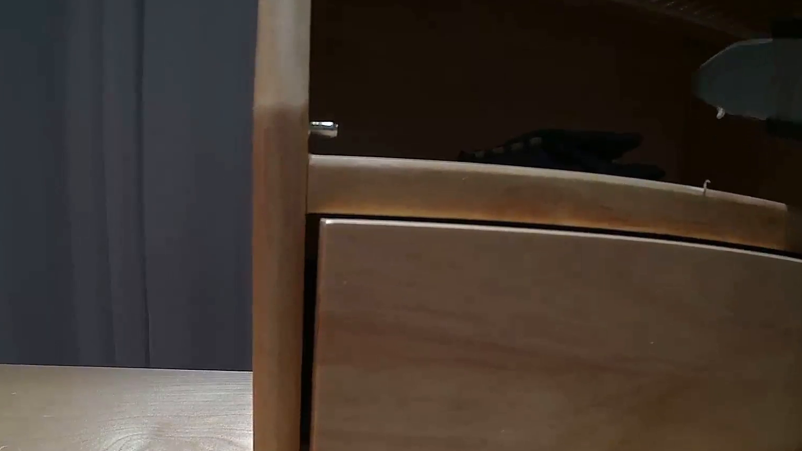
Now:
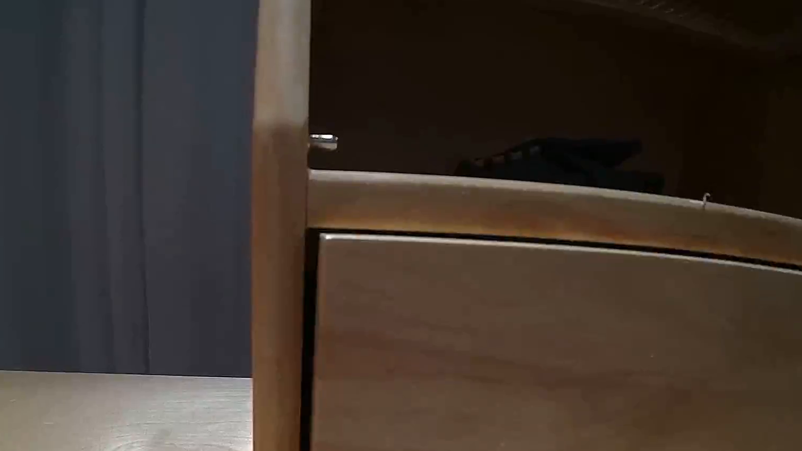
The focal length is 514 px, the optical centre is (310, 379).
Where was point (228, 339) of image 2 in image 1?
[229, 336]
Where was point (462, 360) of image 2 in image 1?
[463, 346]
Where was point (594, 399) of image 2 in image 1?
[595, 386]
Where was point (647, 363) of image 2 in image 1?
[648, 350]
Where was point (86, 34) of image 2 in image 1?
[86, 29]
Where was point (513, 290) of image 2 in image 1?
[513, 276]
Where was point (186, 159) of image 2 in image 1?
[186, 154]
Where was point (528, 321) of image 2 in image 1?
[528, 307]
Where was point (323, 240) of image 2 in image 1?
[323, 225]
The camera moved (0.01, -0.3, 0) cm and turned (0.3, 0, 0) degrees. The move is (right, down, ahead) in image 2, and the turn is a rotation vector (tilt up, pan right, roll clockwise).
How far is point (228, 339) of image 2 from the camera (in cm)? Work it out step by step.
Match in image 1: (229, 336)
Lens distortion: small
With the camera's turn undone = (229, 336) rotated by (-0.3, 0, 0) degrees = (229, 339)
Parallax in x = 229 − 228 = 1 px, too small to triangulate
Estimated depth ≈ 98.6 cm
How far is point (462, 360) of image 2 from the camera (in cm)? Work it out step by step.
Match in image 1: (463, 346)
Lens distortion: small
With the camera's turn undone = (463, 346) rotated by (-0.3, 0, 0) degrees = (463, 349)
Parallax in y = 349 − 360 = -11 px
Pixels from centre = 349 − 379 = -30 px
Depth = (focal length × move down − pixels from centre × move ahead) / parallax = (514 × (-0.3) − (-30) × 0) / (-11) = (-154.2 − 0) / (-11) = -154.2 / (-11) = 14.0 cm
